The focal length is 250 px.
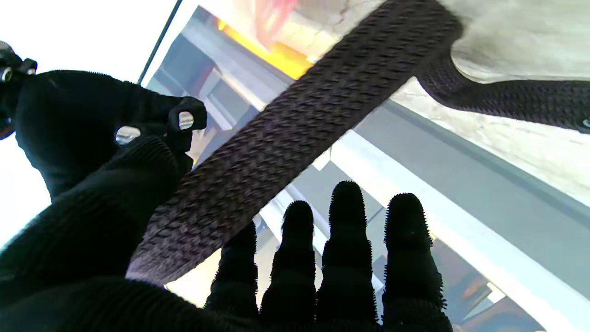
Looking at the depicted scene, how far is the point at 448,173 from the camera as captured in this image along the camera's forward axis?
1.234 ft

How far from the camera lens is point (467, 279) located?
322 millimetres

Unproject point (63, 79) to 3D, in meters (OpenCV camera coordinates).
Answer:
(-0.157, -0.067, 0.174)

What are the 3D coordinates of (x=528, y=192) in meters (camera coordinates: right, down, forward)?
(0.311, 0.022, 0.322)

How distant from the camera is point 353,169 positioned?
17.88 inches

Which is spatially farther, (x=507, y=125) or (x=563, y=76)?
(x=507, y=125)

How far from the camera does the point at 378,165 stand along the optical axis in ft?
1.423

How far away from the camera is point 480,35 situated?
173 mm

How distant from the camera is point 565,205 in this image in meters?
0.299

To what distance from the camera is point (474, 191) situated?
352mm

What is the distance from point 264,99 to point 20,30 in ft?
2.679

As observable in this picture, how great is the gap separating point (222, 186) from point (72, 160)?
14.4 cm

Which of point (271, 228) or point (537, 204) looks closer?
point (537, 204)

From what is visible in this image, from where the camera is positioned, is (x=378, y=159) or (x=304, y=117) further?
(x=378, y=159)

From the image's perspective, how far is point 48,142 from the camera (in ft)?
0.552

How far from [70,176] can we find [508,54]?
0.320m

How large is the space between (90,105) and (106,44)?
0.949 m
